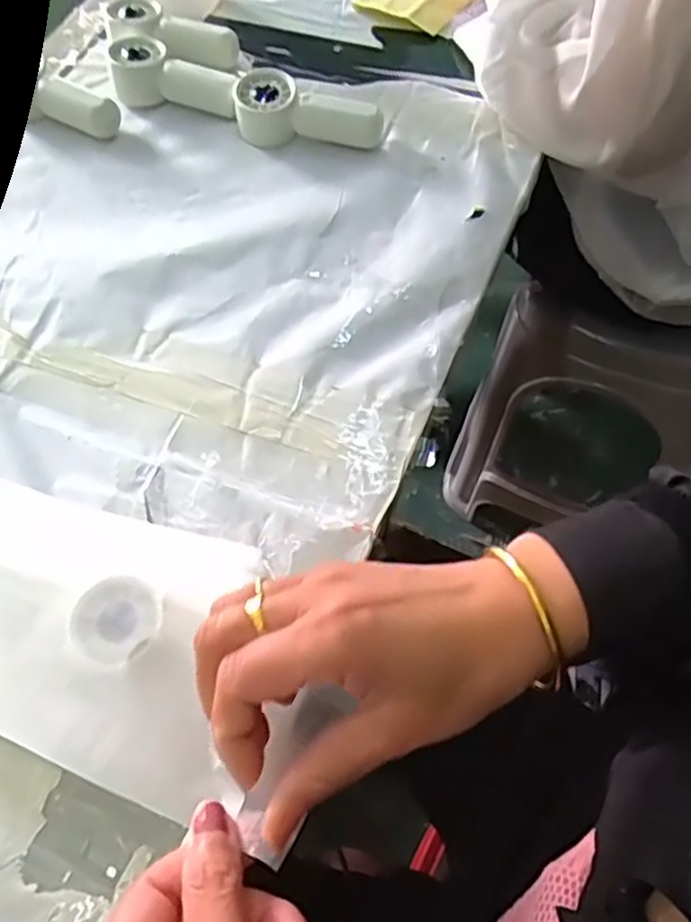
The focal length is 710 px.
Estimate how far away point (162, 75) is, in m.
0.540
